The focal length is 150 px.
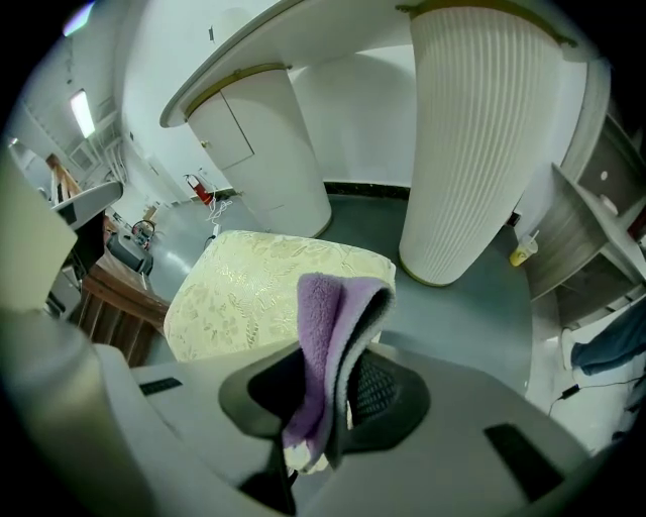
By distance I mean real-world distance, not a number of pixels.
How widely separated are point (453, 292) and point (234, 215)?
157.1cm

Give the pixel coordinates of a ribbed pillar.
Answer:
(485, 142)

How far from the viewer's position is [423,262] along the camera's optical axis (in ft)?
1.456

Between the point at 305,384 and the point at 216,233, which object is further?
the point at 216,233

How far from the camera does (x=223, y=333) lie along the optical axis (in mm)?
145

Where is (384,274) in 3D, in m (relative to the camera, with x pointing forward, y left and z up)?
(0.154, -0.063, -0.013)

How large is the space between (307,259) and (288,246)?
0.037 m

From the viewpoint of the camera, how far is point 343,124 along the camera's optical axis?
0.577 metres

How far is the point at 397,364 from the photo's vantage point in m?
0.063

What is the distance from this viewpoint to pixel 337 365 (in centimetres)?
7.6

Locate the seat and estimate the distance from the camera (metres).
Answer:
[251,293], 0.165 metres

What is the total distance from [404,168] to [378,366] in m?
0.857

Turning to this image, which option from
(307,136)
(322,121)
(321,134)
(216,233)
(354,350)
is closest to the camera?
(354,350)

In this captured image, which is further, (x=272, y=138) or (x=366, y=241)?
(x=366, y=241)

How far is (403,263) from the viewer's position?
1.844 ft

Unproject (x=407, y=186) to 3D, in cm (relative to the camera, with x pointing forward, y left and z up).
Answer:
(70.7, -44.6, 40.4)

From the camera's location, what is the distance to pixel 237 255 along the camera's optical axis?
21.0 centimetres

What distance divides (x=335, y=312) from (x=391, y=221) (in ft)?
2.509

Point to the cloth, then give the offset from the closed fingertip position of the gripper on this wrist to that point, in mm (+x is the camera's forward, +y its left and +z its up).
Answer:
(326, 324), offset (-24, -8, 17)

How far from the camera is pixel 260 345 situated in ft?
0.423
